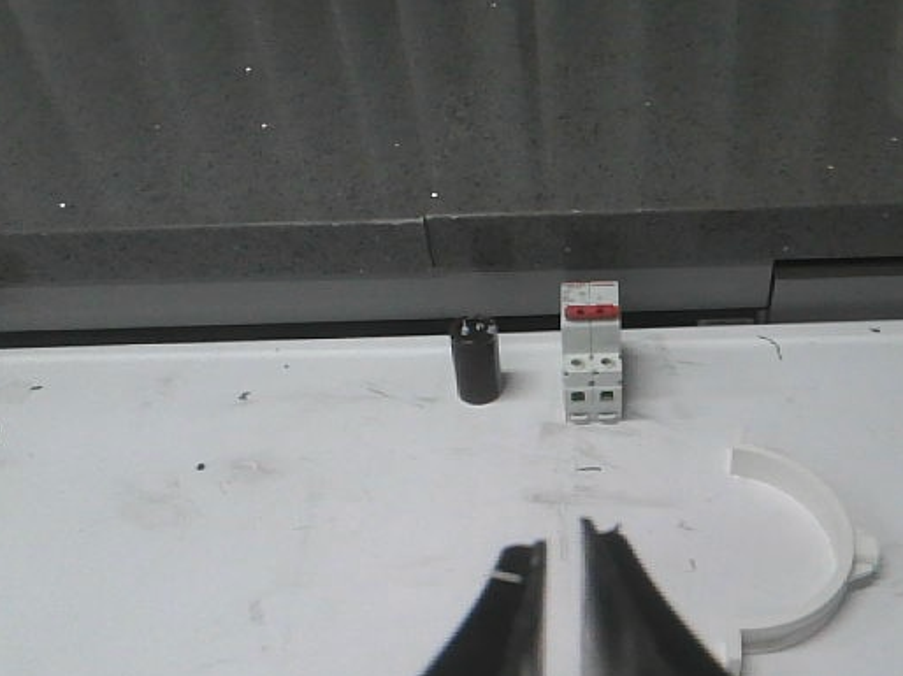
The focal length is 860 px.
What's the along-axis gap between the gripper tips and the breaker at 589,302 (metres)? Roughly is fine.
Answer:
about 0.39 metres
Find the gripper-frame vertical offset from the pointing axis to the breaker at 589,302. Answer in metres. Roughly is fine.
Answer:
down by 0.07 metres
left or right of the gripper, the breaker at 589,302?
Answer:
right
